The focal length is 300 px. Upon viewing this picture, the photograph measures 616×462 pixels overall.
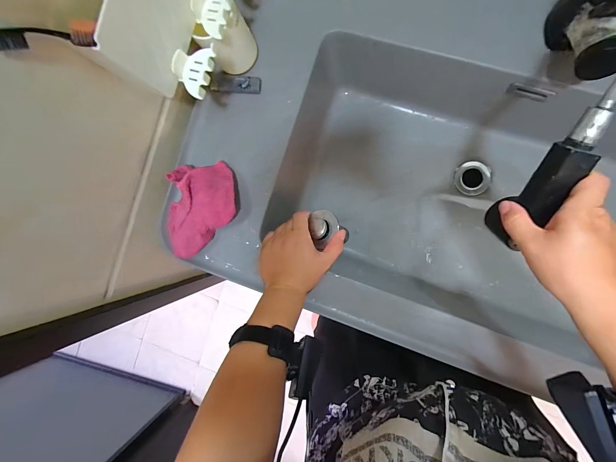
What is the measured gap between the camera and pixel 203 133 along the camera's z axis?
446 millimetres

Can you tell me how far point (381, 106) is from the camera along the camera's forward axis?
53.8cm

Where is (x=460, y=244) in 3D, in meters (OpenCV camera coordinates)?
(0.276, 0.025, 0.544)

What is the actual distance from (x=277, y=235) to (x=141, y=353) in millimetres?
1367

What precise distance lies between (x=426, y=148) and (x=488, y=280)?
25.6 centimetres

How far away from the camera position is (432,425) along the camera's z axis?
262 mm

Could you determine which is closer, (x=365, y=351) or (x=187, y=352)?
(x=365, y=351)

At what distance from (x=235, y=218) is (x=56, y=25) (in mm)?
267

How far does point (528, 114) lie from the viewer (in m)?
0.477

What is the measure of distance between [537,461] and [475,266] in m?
0.334

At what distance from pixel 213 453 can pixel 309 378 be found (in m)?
0.136

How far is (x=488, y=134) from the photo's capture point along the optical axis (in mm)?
513

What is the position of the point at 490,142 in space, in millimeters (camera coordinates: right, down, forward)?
(313, -152, 516)

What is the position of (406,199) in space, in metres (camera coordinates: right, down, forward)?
(0.180, -0.058, 0.551)

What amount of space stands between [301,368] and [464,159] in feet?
1.454

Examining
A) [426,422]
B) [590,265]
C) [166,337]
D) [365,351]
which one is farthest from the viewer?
[166,337]

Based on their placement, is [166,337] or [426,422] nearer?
[426,422]

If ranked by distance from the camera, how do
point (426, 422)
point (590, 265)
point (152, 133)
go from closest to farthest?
point (590, 265), point (426, 422), point (152, 133)

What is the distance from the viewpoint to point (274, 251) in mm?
414

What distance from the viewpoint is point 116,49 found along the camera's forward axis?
269 mm

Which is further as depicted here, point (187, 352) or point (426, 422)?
point (187, 352)

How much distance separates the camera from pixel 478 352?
406 millimetres

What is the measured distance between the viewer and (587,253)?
9.41 inches
